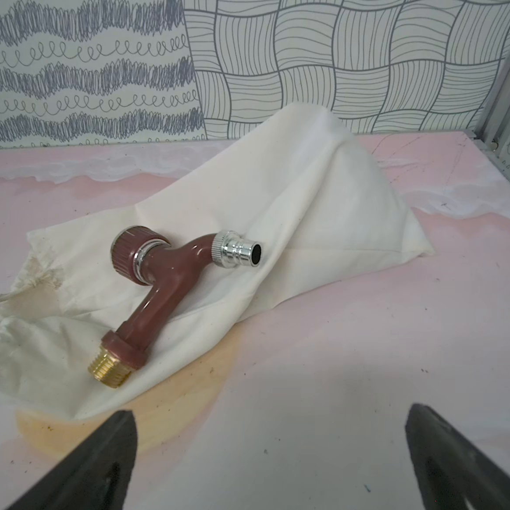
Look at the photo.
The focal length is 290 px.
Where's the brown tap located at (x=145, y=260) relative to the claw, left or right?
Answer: left
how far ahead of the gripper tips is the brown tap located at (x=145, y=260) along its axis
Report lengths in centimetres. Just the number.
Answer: 11.8
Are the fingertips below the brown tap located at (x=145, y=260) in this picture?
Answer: yes
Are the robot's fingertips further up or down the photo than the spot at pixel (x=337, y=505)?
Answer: up
